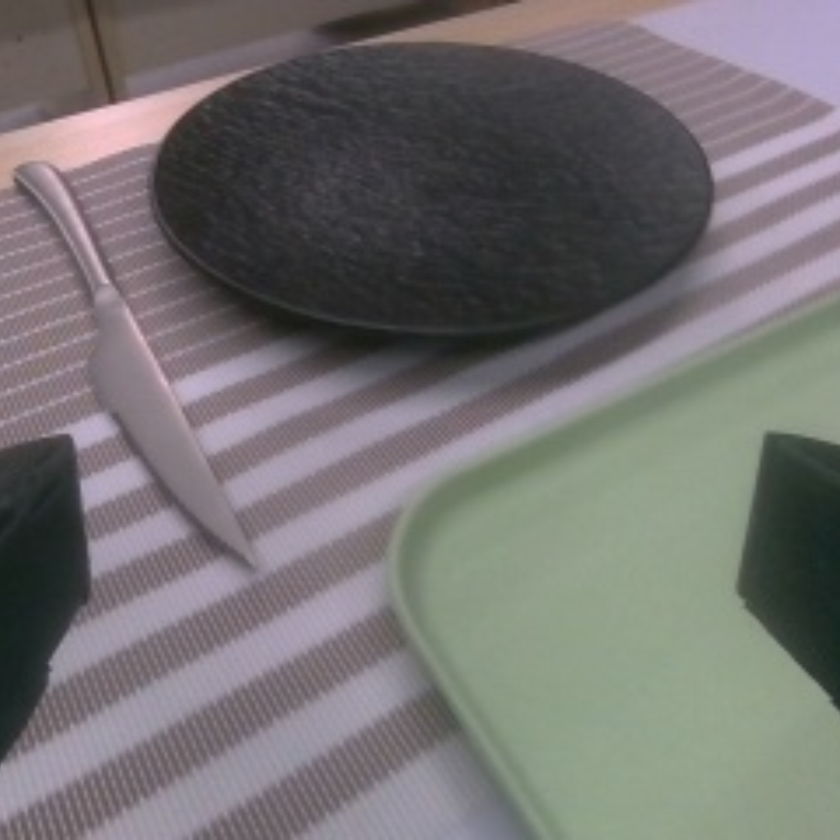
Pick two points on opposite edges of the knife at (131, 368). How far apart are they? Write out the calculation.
Physical size ≈ 2.0 cm
Edges: (96, 387), (152, 358)
Apparent size = √((152 − 96)² + (387 − 358)²) = 63 px
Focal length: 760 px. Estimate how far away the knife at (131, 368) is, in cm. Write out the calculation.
Distance from the camera = focal length × physical size ÷ apparent size = 760 × 2.0 ÷ 63 = 24.1 cm
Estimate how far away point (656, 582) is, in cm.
18.8
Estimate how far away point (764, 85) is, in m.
0.37
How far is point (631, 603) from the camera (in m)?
0.18
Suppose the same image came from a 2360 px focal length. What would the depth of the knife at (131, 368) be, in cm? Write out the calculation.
Distance from the camera = focal length × physical size ÷ apparent size = 2360 × 2.0 ÷ 63 = 74.9 cm
